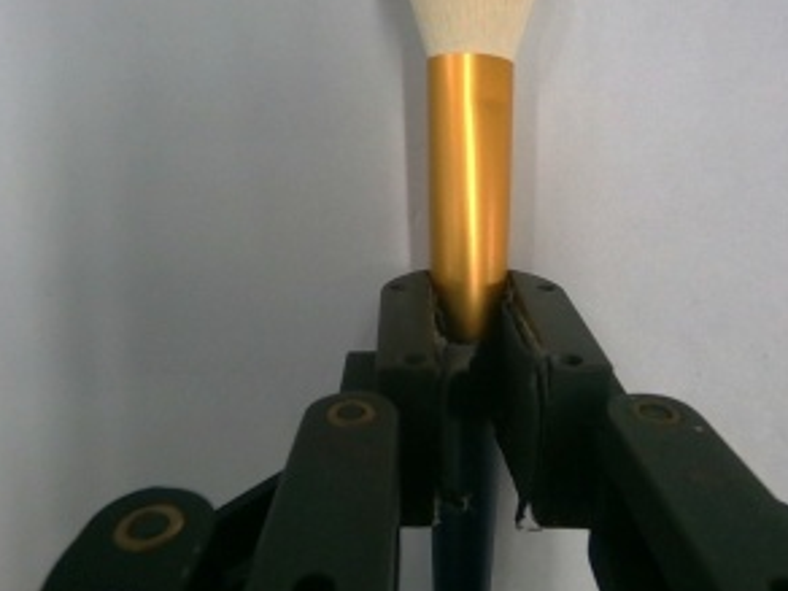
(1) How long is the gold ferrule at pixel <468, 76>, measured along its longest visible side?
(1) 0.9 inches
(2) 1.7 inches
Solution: (2)
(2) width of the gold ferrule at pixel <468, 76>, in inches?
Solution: 0.5 inches
